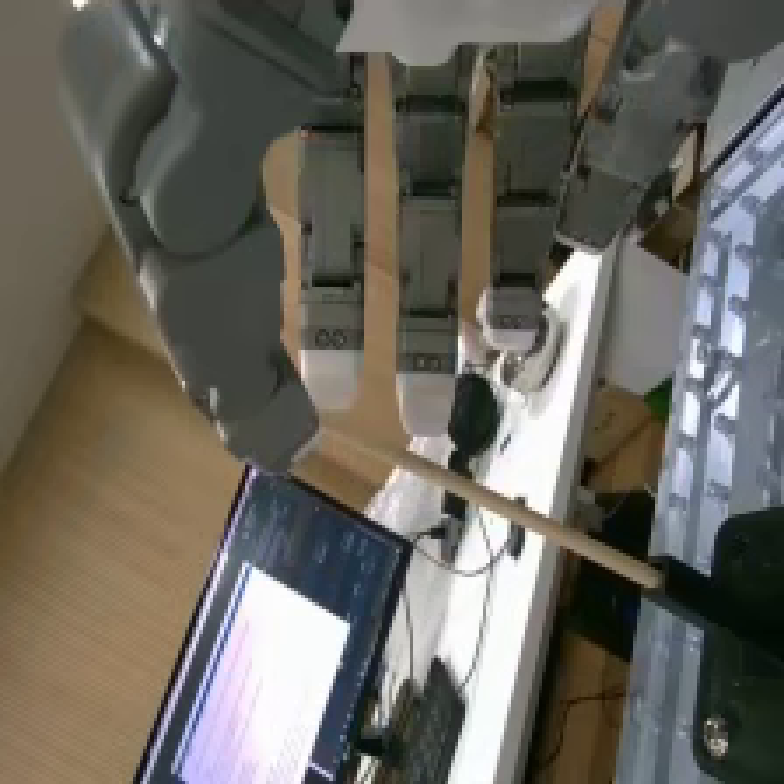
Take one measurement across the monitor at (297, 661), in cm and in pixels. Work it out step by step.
True span ≈ 31.8 cm
Edges: (194, 624), (372, 688)
Apparent span = √((372 − 194)² + (688 − 624)²) = 189 px
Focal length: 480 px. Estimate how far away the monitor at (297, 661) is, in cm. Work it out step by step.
Distance = focal length × true span / apparent span = 480 × 31.8 / 189 = 80.8 cm
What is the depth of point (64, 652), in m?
2.23
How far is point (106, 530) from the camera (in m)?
2.35
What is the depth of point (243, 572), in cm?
83.9
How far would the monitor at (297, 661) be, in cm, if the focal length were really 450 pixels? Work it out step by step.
Distance = focal length × true span / apparent span = 450 × 31.8 / 189 = 75.7 cm
